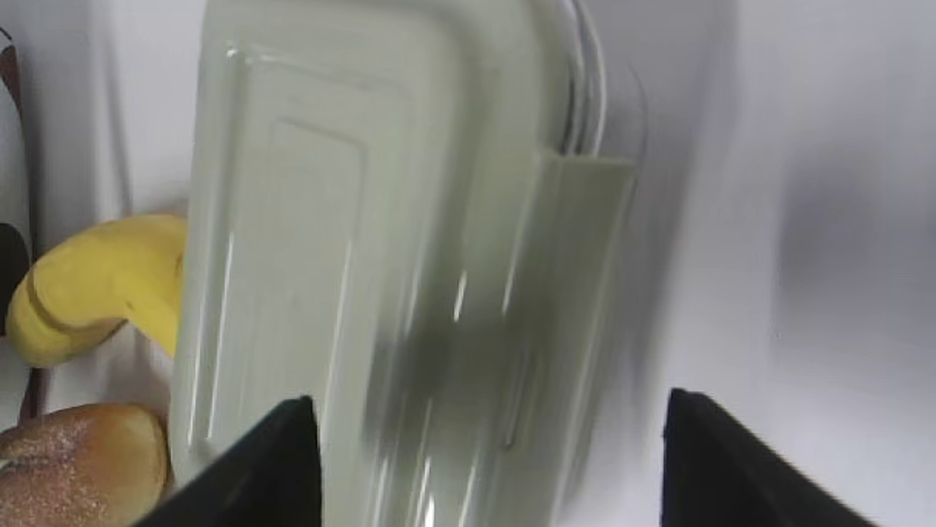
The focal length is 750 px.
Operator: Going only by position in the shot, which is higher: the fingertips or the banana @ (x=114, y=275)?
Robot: The banana @ (x=114, y=275) is higher in the shot.
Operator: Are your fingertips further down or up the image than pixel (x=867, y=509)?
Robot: In the image, the fingertips appear further up.
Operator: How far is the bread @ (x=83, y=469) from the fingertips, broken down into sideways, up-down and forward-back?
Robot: Approximately 14.7 cm left, 10.4 cm down and 13.2 cm forward.
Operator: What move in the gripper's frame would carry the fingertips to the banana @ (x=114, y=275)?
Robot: The TCP reaches the banana @ (x=114, y=275) after a tool-frame translation of 12.2 cm left, 2.8 cm down and 13.5 cm forward.
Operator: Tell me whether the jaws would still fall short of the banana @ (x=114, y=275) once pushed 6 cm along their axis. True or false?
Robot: True
